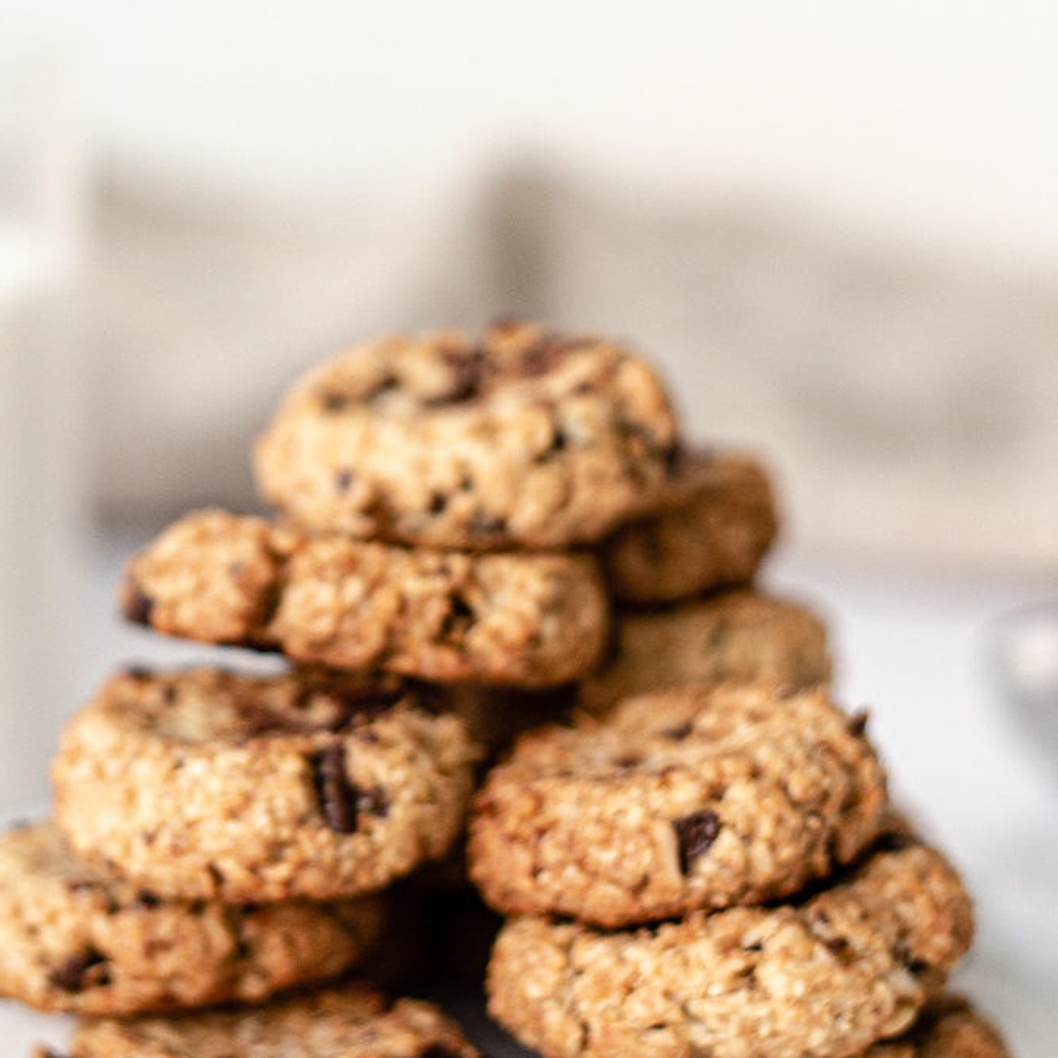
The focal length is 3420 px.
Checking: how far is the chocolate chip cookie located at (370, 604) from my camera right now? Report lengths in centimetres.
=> 45.8
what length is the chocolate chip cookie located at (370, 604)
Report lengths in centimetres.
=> 6.5
